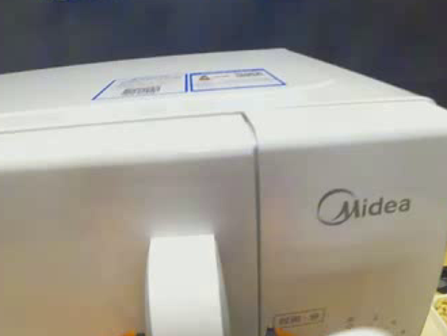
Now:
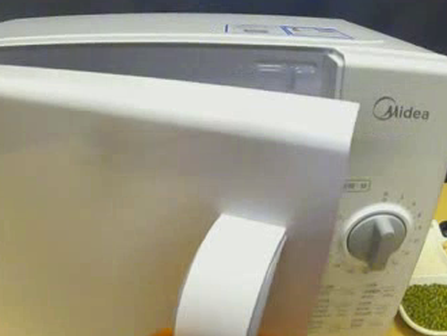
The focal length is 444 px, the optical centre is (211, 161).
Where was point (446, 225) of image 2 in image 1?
[438, 278]
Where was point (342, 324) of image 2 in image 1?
out of view
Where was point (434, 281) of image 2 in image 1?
out of view
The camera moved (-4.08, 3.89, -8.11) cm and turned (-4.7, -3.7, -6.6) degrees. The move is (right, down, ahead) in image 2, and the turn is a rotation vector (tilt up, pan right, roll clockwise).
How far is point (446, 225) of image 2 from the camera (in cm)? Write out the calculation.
Match in image 1: (438, 278)
Lens distortion: too large to triangulate
Depth by eye ≈ 46.6 cm
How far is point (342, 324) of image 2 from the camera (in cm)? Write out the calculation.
Match in image 1: out of view, so can't triangulate
Depth by eye ≈ 28.6 cm
